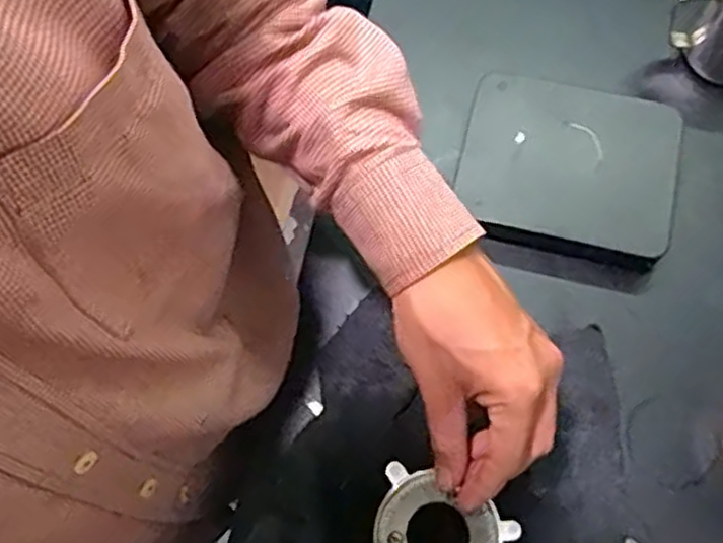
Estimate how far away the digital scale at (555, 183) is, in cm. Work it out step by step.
Edge pixels: (459, 153), (676, 195)
Actual span ≈ 16.8 cm
Apparent span = sqrt((676 - 459)^2 + (195 - 153)^2) = 221 px
Focal length ≈ 740 px
Distance from the camera = focal length * actual span / apparent span = 740 * 16.8 / 221 = 56.3 cm
